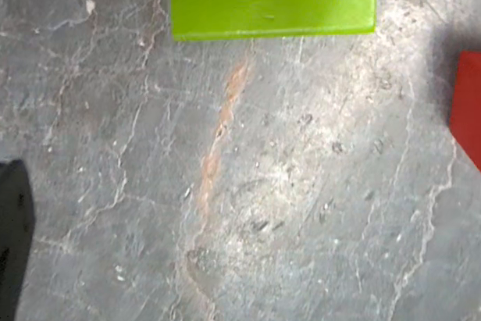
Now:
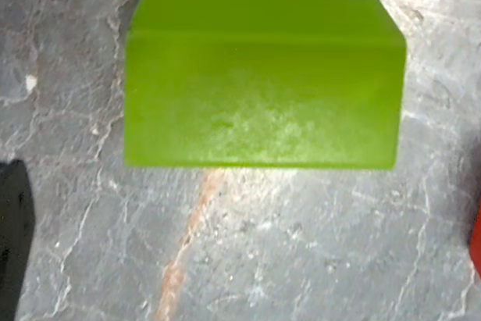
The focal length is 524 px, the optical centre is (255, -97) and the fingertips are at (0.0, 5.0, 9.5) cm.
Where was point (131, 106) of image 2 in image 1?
[170, 14]
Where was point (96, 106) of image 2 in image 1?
[142, 22]
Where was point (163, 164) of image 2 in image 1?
[200, 38]
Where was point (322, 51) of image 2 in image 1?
out of view
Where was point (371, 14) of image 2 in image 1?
out of view
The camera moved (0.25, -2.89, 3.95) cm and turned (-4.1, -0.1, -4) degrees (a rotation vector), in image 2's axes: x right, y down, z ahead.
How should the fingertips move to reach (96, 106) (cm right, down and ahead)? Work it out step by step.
Same point in image 1: (142, 22)
Lens distortion: small
With the camera's turn undone = (142, 22) rotated by (4.1, 0.1, 4) degrees = (138, -25)
Parallax in y = -25 − 106 = -131 px
Pixels from centre = -25 − (-97) = 72 px
Depth = (focal length × move down − pixels from centre × move ahead) ÷ parallax = (524 × (-2.89) − 72 × 3.95) ÷ (-131) = (-1514.36 − 284.4) ÷ (-131) = -1798.76 ÷ (-131) = 13.7 cm
Right of the camera ≈ -4.2 cm
Down from the camera ≈ 5.0 cm
From the fingertips = (right, down, depth) − fingertips = (-4.2, 5.0, 13.7) − (0.0, 5.0, 9.5) = (-4.2, 0.0, 4.2) cm
Between the fingers? no
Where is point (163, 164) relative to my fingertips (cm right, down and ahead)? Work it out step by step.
Same point in image 1: (200, 38)
Lens distortion: small
With the camera's turn undone = (200, 38) rotated by (4.1, 0.1, 4) degrees = (194, -5)
Parallax in y = -5 − 164 = -169 px
Pixels from centre = -5 − (-97) = 92 px
Depth = (focal length × move down − pixels from centre × move ahead) ÷ parallax = (524 × (-2.89) − 92 × 3.95) ÷ (-169) = (-1514.36 − 363.4) ÷ (-169) = -1877.76 ÷ (-169) = 11.1 cm
Right of the camera ≈ -2.0 cm
Down from the camera ≈ 5.2 cm
From the fingertips = (right, down, depth) − fingertips = (-2.0, 5.2, 11.1) − (0.0, 5.0, 9.5) = (-2.0, 0.2, 1.6) cm
Between the fingers? maybe
